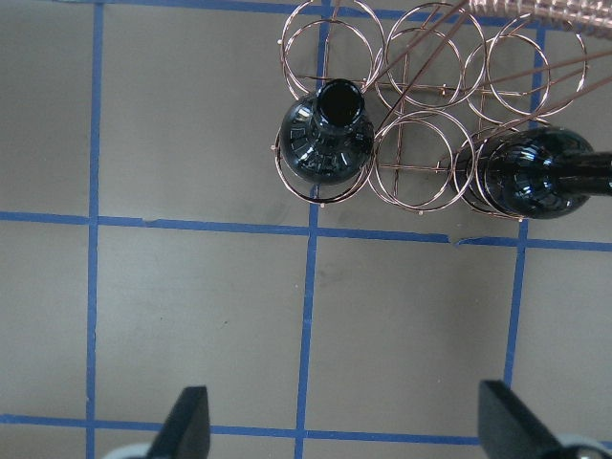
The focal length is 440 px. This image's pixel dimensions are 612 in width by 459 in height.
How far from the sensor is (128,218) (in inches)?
19.40

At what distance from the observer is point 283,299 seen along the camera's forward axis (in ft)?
1.65

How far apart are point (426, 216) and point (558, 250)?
158 millimetres

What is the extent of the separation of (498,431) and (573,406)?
1.603ft

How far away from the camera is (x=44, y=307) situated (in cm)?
50.1

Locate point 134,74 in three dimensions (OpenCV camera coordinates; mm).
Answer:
(-192, -166, 478)

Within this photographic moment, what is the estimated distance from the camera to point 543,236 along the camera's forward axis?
0.50m

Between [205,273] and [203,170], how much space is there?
0.380 ft

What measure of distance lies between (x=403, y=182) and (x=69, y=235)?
378 mm

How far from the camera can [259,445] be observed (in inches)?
20.45

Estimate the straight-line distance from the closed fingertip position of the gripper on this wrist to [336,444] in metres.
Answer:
0.41

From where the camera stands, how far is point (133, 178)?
489 mm

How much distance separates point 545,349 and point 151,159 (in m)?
0.50

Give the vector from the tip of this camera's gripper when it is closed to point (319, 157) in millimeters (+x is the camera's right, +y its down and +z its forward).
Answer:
(-5, -110, 155)

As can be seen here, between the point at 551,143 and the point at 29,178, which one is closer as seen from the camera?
the point at 551,143

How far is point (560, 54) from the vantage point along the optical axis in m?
0.48

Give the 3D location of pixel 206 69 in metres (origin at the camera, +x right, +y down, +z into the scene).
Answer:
(-0.115, -0.171, 0.479)

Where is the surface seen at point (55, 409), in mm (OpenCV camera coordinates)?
(-298, 214, 512)

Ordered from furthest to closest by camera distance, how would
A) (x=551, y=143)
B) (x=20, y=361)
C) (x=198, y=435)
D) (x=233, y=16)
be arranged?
(x=20, y=361)
(x=233, y=16)
(x=551, y=143)
(x=198, y=435)

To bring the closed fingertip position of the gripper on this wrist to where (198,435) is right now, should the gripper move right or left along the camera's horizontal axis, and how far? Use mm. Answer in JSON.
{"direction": "left", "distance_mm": 44}

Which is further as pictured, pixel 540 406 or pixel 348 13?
pixel 540 406

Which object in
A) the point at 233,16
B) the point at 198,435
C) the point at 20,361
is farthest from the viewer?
the point at 20,361

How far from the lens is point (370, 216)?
0.50m

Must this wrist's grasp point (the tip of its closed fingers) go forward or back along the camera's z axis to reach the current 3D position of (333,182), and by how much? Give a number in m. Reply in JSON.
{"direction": "forward", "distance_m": 0.178}

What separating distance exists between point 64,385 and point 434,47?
0.57 metres

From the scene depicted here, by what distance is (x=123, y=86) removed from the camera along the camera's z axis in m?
0.48

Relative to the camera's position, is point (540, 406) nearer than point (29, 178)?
No
